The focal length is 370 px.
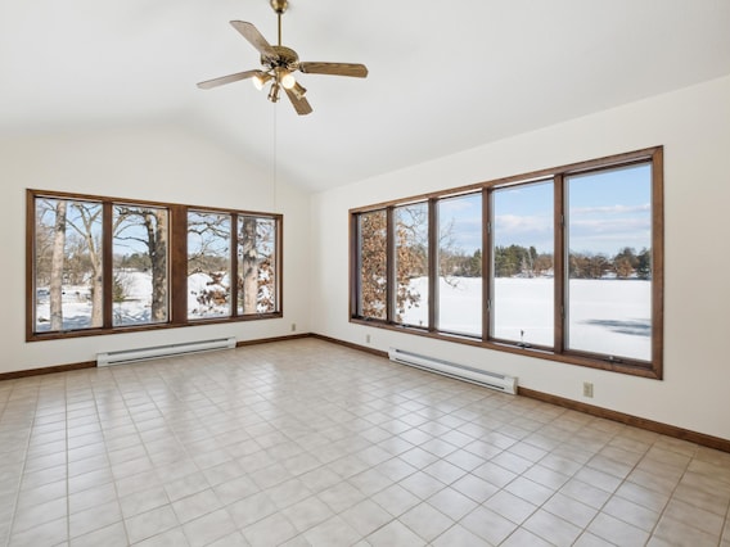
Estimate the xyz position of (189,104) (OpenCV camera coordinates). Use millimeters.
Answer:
(-2242, -2159, 4767)

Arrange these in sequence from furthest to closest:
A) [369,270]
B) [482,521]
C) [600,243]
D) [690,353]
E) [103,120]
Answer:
[369,270] > [103,120] > [600,243] > [690,353] > [482,521]

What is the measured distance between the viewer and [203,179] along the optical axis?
5867 mm

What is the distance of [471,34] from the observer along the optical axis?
2813 mm

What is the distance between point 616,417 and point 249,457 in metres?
3.05

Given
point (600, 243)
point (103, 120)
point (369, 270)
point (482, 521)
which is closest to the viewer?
point (482, 521)

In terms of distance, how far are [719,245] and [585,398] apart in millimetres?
1630

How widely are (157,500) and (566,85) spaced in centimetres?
420

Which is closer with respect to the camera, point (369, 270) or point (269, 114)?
point (269, 114)

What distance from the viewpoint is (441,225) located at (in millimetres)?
4959

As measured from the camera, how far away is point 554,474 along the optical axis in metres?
2.42

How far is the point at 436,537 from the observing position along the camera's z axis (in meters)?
1.86

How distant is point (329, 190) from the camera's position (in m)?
6.68

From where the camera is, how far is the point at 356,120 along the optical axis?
14.3 feet

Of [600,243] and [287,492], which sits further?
[600,243]

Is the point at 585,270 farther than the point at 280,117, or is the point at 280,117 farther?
the point at 280,117

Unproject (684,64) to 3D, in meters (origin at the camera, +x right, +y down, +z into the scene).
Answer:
(2.30, -1.50, 2.65)

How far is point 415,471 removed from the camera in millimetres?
2467

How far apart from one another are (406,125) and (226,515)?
3.90 meters

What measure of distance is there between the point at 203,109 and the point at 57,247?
261 cm

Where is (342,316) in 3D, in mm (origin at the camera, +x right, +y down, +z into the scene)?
(-386, 743, 6379)

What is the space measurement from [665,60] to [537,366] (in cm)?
274

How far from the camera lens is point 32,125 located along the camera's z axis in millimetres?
4247
